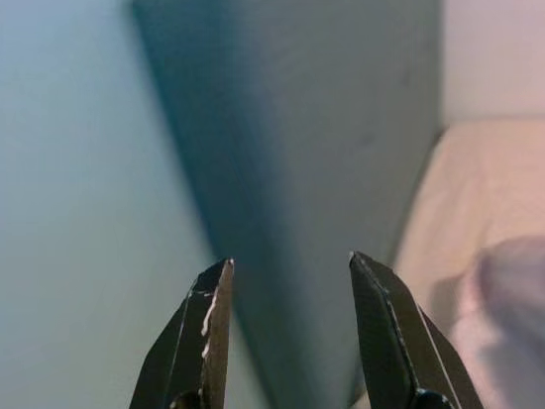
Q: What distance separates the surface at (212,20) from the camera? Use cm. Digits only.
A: 23.2
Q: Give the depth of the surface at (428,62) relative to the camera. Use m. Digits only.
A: 0.808
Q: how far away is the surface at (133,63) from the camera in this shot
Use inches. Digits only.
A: 10.1
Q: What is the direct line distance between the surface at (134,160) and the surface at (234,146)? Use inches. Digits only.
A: 2.6
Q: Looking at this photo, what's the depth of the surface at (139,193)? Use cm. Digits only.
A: 27.3
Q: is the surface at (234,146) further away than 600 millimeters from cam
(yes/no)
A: no
